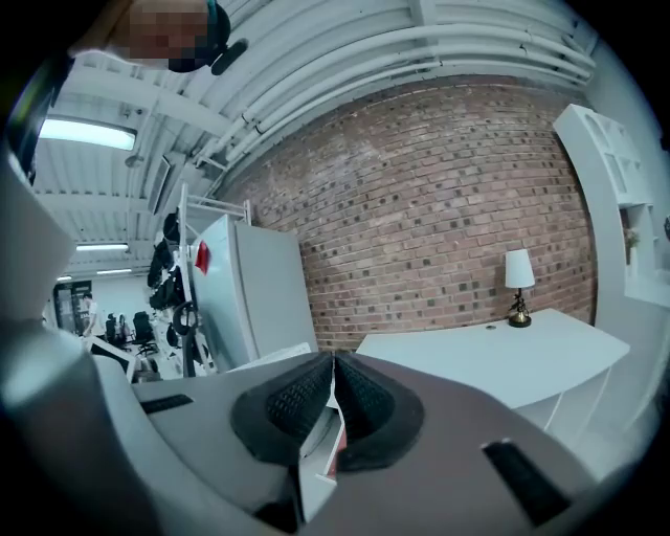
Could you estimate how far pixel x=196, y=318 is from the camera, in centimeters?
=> Approx. 68 centimeters
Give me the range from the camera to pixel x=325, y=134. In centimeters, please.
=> Approx. 102 centimeters
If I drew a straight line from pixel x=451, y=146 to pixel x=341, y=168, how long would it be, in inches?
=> Approx. 29 inches
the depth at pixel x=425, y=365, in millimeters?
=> Approx. 558 millimeters
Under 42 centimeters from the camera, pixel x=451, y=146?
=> No
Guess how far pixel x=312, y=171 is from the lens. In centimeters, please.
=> Approx. 108 centimeters
